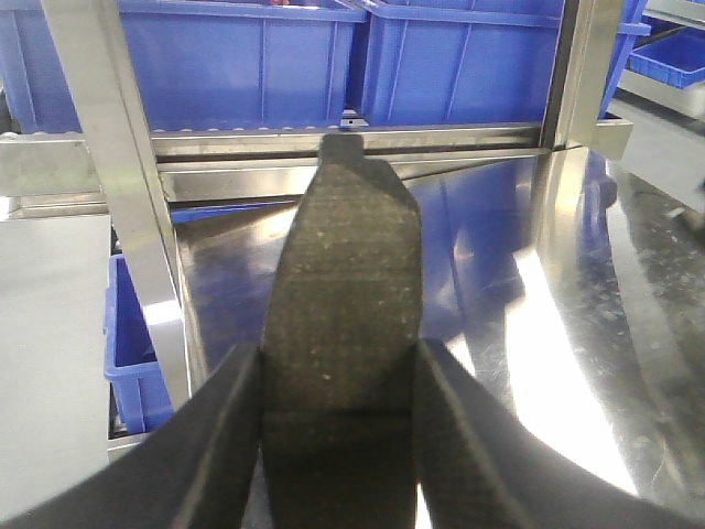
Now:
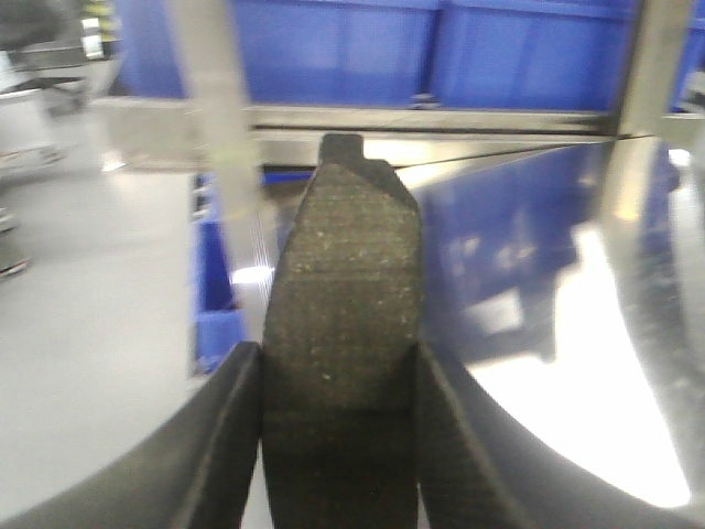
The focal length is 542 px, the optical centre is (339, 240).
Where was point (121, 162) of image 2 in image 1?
[9, 208]
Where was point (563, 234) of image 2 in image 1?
[504, 262]
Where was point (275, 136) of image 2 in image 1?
[189, 167]
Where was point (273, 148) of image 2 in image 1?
[185, 181]
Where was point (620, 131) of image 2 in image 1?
[554, 142]
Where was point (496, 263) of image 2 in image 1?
[436, 303]
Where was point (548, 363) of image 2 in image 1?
hidden
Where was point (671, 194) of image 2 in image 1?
[608, 211]
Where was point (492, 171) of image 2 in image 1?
[427, 193]
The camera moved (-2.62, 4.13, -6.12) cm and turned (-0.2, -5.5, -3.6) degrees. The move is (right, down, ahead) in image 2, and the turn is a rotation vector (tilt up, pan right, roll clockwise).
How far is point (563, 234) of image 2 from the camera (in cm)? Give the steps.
Same point in image 1: (504, 262)
Lens distortion: small
Corrected for the turn = (504, 262) rotated by (0.2, 5.5, 3.6) degrees = (561, 273)
Parallax in y = 273 - 234 = 39 px
Pixels from centre = 273 - 240 = 33 px
Depth = (focal length * move down - pixels from centre * move ahead) / parallax = (542 * 4.13 - 33 * (-6.12)) / 39 = (2238.46 - (-201.96)) / 39 = 2440.42 / 39 = 62.6 cm
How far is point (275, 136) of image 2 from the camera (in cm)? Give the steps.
Same point in image 1: (189, 167)
Lens distortion: small
Corrected for the turn = (189, 167) rotated by (0.2, 5.5, 3.6) degrees = (248, 159)
Parallax in x = 248 - 275 = -27 px
Pixels from centre = 248 - 339 = -91 px
Depth = (focal length * move right - pixels from centre * move ahead) / parallax = (542 * (-2.62) - (-91) * (-6.12)) / (-27) = (-1420.04 - 556.92) / (-27) = -1976.96 / (-27) = 73.2 cm
